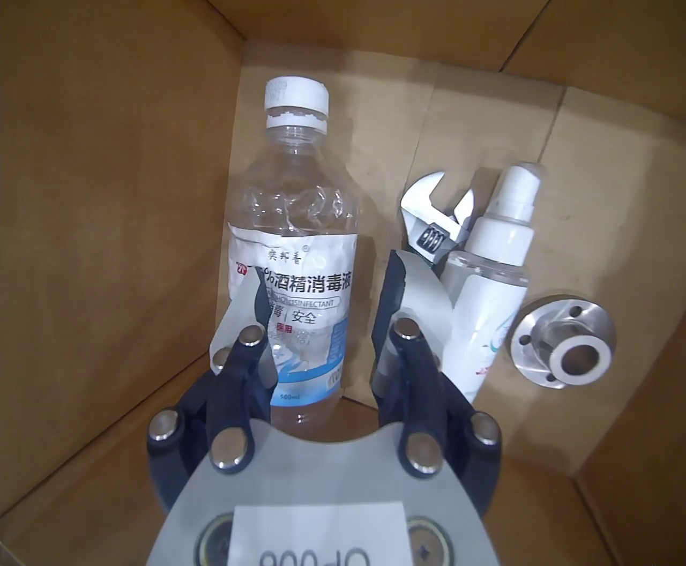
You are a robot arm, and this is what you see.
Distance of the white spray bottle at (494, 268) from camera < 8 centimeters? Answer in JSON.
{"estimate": false}
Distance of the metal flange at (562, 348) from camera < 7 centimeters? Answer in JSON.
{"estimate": false}
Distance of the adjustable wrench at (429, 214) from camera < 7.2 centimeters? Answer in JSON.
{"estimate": false}
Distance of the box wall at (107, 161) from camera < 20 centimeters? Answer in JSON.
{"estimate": true}
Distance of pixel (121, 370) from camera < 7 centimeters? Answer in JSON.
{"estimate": false}
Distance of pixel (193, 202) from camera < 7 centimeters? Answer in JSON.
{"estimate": false}
